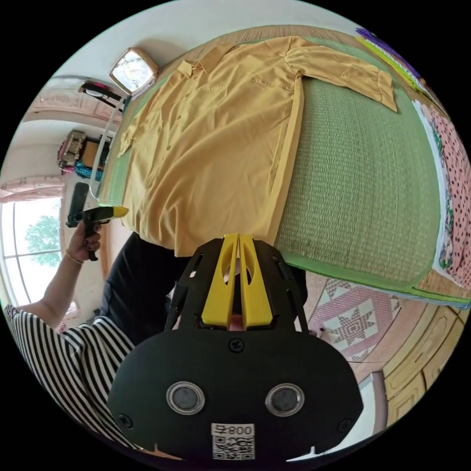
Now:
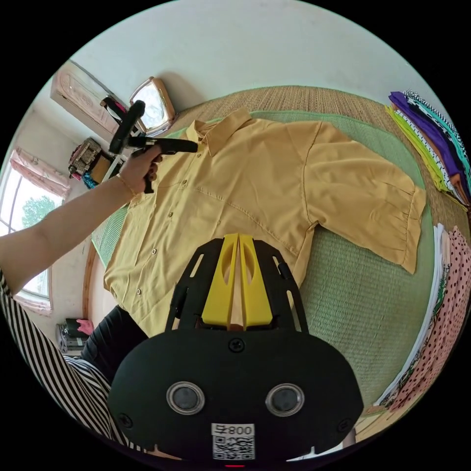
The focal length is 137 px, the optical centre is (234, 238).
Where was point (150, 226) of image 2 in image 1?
[160, 140]
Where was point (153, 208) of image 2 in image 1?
[160, 124]
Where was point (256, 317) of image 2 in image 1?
on the gripper
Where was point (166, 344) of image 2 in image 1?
on the gripper
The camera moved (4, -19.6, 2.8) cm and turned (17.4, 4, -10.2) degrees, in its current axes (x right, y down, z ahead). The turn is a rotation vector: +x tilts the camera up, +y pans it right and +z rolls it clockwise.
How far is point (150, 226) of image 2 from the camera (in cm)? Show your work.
In image 1: (160, 140)
Lens distortion: too large to triangulate
Estimated depth ≈ 33.7 cm
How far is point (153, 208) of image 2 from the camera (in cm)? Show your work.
In image 1: (160, 124)
Lens distortion: too large to triangulate
Estimated depth ≈ 35.5 cm
